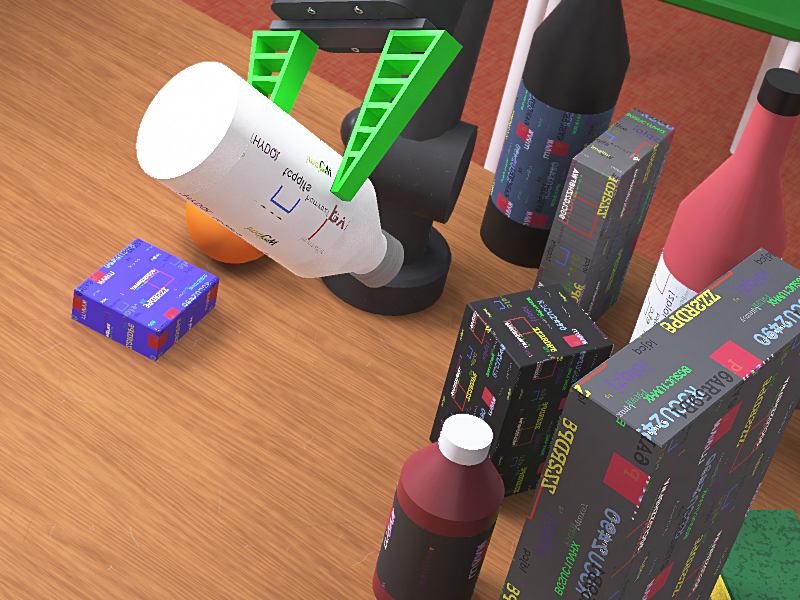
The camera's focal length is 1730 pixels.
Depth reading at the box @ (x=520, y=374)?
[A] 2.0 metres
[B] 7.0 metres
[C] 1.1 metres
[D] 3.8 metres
C
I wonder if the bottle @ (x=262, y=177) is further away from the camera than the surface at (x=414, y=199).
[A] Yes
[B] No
B
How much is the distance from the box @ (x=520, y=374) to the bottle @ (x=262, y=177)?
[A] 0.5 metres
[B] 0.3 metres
B
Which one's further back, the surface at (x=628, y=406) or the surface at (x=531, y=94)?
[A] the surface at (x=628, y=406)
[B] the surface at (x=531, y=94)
B
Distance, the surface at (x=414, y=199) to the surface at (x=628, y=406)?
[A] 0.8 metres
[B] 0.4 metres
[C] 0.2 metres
B
